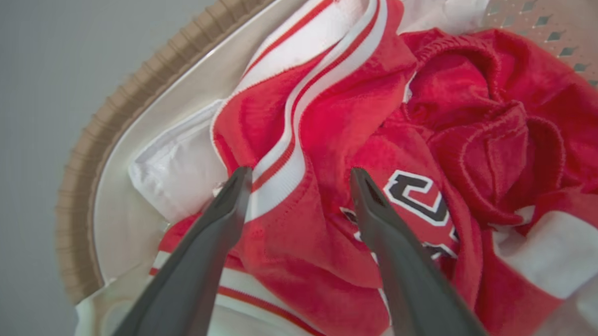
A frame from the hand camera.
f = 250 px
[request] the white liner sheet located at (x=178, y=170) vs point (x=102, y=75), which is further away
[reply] Point (x=102, y=75)
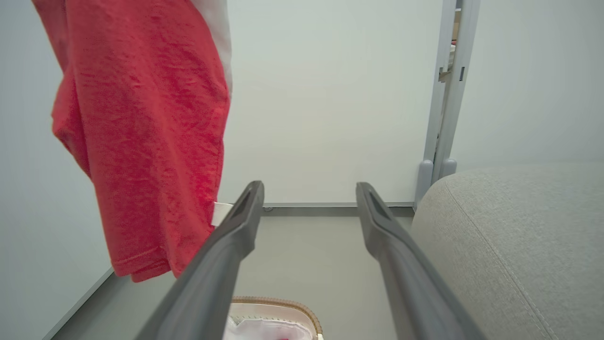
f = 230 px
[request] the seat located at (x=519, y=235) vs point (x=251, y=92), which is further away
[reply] Point (x=251, y=92)
